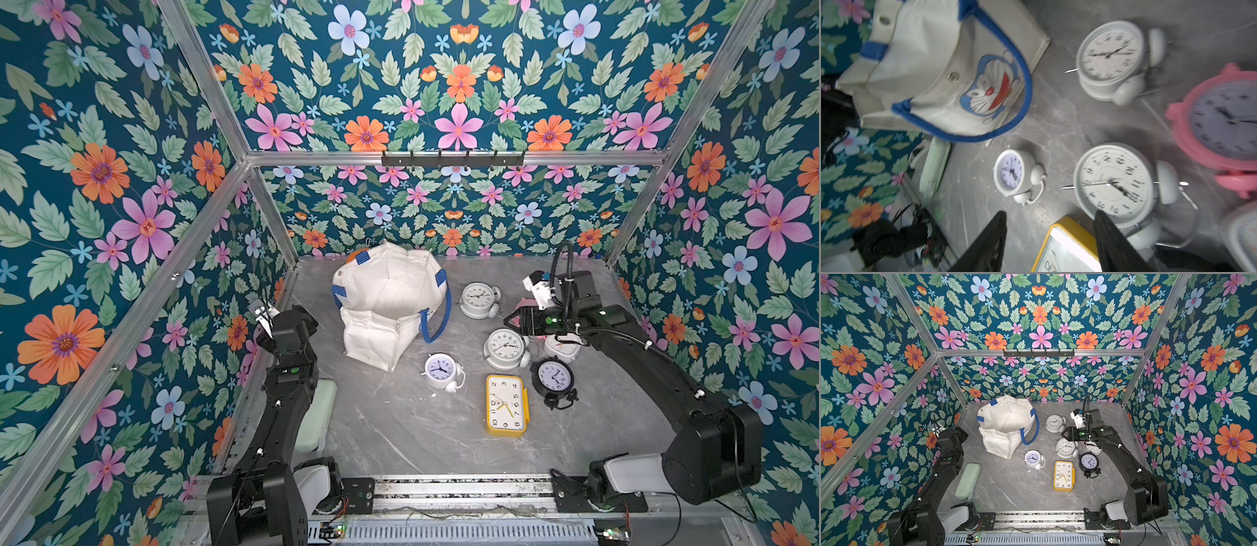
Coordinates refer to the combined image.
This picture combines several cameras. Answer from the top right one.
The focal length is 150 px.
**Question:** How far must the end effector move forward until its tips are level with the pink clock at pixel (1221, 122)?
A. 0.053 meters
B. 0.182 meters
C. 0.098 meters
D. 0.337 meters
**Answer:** C

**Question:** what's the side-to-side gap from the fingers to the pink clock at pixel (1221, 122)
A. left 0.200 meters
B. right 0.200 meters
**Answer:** B

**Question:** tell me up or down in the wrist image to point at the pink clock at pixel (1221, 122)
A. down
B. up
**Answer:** B

